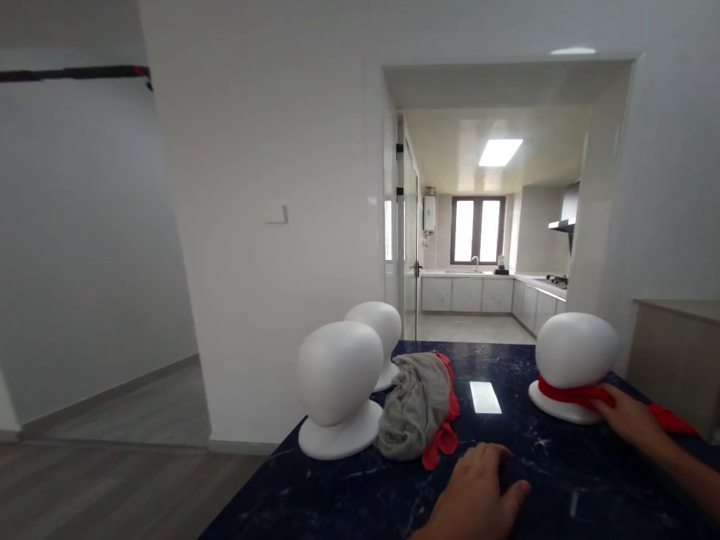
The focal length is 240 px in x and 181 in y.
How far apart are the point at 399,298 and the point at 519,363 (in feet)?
2.303

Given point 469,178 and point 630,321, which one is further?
point 469,178

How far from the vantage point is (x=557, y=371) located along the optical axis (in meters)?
0.419

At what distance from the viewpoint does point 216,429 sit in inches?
59.13

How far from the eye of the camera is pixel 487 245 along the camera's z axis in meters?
3.759

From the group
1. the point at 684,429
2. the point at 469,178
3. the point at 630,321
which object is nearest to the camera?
the point at 684,429

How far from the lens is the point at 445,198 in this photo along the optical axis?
3.681 meters

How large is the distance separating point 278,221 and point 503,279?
3427 mm

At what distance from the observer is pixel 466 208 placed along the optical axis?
378.0 cm

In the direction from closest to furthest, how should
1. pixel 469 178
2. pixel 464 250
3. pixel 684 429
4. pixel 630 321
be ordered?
pixel 684 429
pixel 630 321
pixel 469 178
pixel 464 250

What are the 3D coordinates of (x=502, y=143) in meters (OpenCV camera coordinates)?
(1.111, -1.344, 1.721)

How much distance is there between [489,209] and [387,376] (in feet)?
13.263

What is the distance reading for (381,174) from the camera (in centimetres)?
88.0

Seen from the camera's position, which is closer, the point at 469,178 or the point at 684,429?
the point at 684,429

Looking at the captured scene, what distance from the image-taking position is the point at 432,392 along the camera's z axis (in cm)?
53.0

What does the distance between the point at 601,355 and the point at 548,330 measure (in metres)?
0.125

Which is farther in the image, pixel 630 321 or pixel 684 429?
pixel 630 321

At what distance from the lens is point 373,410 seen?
521 millimetres

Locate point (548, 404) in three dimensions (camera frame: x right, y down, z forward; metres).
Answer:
(0.415, 0.405, 0.438)

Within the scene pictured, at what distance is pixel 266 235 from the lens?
1103 millimetres

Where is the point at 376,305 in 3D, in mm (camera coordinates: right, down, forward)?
(51, 133, 692)

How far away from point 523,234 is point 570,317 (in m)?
3.420

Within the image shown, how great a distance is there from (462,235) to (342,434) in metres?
4.081
